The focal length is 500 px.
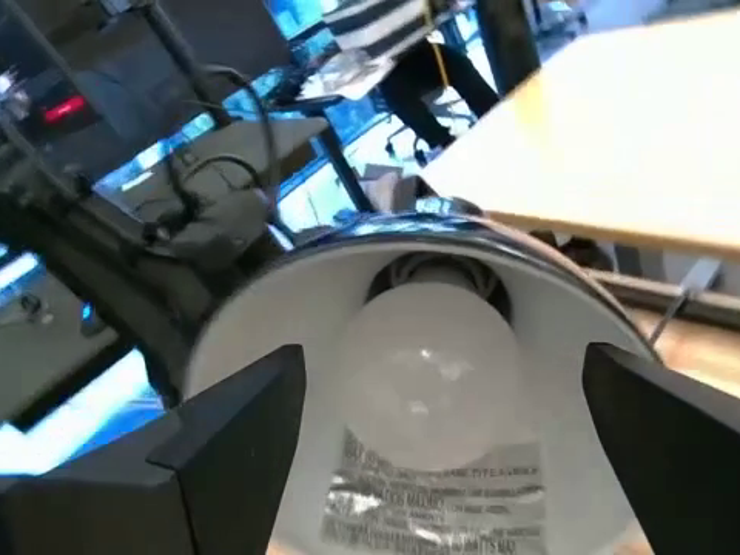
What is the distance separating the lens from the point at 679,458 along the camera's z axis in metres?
0.072

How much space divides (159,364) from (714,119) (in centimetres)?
82.6

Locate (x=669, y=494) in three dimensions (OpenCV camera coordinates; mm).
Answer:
(47, 34, 74)

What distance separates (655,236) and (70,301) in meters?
1.037

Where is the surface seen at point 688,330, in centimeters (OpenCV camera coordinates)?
(31.3, 5.2, 46.7)

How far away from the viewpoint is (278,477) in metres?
0.091

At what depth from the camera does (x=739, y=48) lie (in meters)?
0.830

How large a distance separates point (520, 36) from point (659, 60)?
44.5cm

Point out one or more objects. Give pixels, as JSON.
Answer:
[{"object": "white lightbulb", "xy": [429, 378]}]

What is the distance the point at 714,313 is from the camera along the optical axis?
18.14 inches

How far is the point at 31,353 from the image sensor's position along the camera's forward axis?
35.65 inches

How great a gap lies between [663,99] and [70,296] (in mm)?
1174

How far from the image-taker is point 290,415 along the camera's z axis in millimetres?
96

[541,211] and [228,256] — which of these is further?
[541,211]

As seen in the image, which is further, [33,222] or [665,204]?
[665,204]

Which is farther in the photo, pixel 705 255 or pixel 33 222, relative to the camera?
pixel 705 255

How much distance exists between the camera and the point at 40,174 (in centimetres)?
41.2

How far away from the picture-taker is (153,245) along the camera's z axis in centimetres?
38.7
